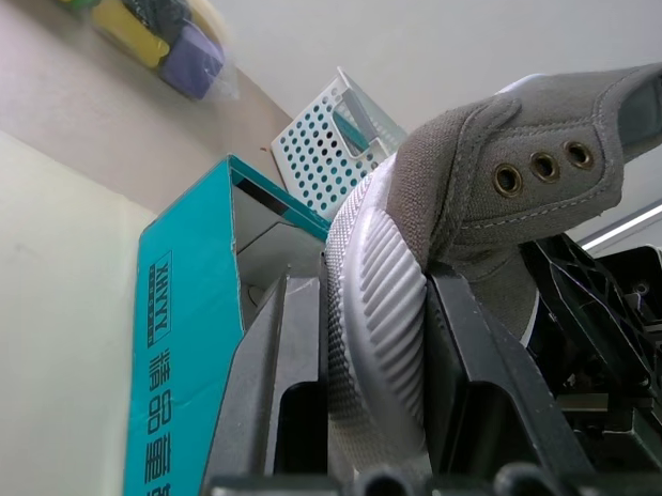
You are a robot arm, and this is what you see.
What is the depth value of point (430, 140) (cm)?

9.1cm

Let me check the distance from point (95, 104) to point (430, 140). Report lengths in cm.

33.9cm

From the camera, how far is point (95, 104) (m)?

0.338m

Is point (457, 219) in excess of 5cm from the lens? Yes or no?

yes

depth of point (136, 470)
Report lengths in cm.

18.4cm

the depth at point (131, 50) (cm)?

41.9cm

